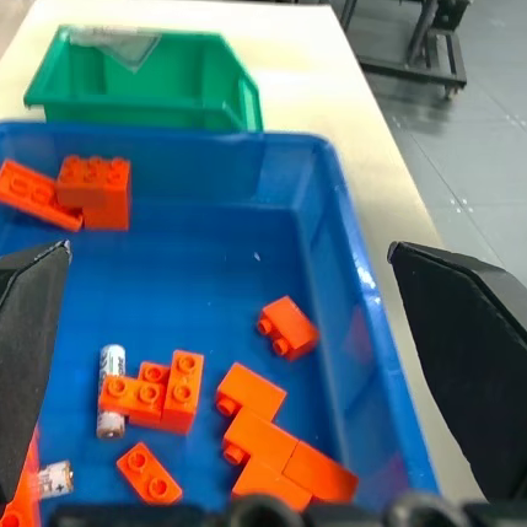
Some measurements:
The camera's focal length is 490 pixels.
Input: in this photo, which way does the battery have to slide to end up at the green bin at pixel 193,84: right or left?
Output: right
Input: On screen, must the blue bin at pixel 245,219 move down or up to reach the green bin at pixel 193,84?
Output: up
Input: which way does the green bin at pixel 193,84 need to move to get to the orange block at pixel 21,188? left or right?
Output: left
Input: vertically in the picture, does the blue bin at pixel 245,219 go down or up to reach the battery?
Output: down
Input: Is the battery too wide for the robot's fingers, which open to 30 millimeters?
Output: nope
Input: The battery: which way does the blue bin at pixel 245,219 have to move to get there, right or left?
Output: left
